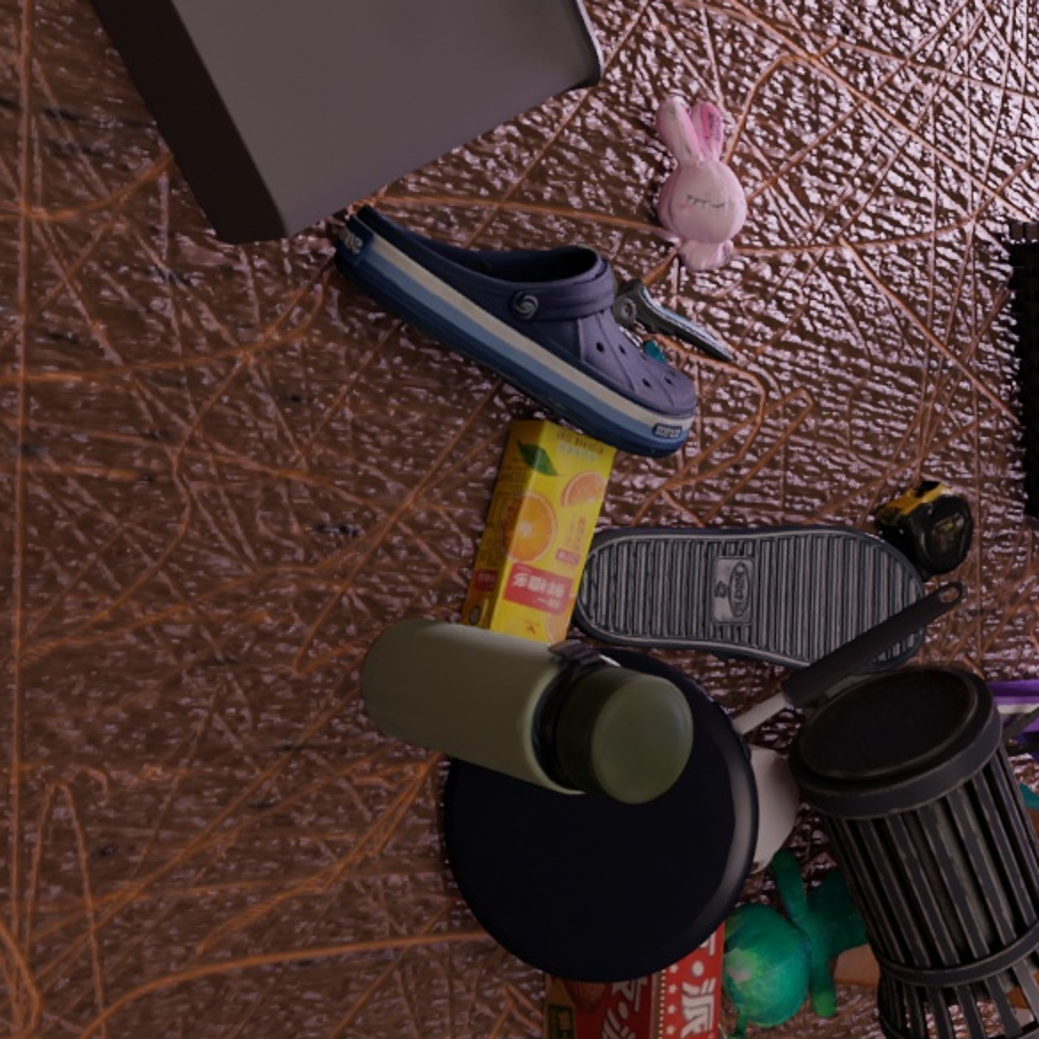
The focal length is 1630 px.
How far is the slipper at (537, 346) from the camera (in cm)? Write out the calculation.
Edges: (350, 214), (693, 429)
Actual span parallel to the image plane ≈ 23.6 cm
Apparent span = √((693 − 350)² + (429 − 214)²) = 405 px
Distance = focal length × actual span / apparent span = 1630 × 23.6 / 405 = 95.0 cm
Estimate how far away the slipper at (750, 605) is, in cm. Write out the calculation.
Edges: (576, 594), (926, 591)
Actual span parallel to the image plane ≈ 23.7 cm
Apparent span = √((926 − 576)² + (594 − 591)²) = 350 px
Distance = focal length × actual span / apparent span = 1630 × 23.7 / 350 = 110.4 cm
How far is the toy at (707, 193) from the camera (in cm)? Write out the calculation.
Edges: (702, 100), (701, 270)
Actual span parallel to the image plane ≈ 11.1 cm
Apparent span = √((702 − 701)² + (270 − 100)²) = 170 px
Distance = focal length × actual span / apparent span = 1630 × 11.1 / 170 = 106.4 cm
